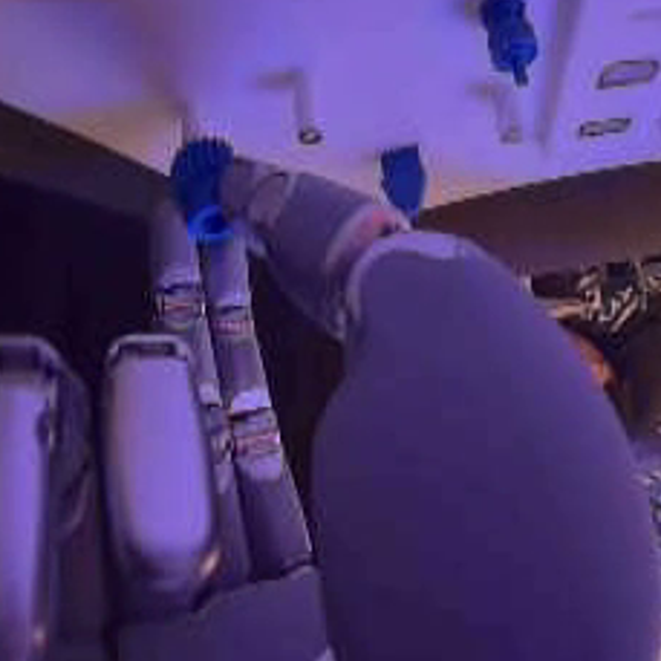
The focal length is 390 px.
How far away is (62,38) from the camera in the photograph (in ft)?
0.257

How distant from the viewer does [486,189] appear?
0.220m

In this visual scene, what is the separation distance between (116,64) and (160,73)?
0.045 ft

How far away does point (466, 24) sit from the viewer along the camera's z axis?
100mm

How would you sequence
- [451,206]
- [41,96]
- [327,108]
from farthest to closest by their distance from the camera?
[451,206] > [327,108] > [41,96]

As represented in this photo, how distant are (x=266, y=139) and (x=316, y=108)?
25 millimetres

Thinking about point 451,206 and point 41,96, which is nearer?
point 41,96

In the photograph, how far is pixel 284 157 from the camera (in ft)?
0.536

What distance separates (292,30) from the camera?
0.322 feet

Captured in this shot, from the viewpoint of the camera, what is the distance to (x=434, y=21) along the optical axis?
99 millimetres

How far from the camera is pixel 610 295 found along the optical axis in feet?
4.008

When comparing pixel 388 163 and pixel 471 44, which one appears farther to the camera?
pixel 388 163

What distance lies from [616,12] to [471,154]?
10.0 cm

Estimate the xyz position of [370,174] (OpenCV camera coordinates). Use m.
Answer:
(0.021, -0.063, 0.191)

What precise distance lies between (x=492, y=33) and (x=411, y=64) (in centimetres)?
3.1

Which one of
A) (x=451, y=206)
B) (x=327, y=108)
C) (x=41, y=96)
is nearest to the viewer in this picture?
(x=41, y=96)

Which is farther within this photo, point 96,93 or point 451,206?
point 451,206

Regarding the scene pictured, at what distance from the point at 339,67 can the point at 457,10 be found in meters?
0.040

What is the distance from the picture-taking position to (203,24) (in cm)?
8.9

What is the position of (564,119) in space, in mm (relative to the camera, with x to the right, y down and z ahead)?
(97, -71, 137)

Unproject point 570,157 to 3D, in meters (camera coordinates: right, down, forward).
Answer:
(0.125, -0.073, 0.175)

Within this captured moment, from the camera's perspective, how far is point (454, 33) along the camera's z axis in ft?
0.339

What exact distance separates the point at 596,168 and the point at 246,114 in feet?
0.652
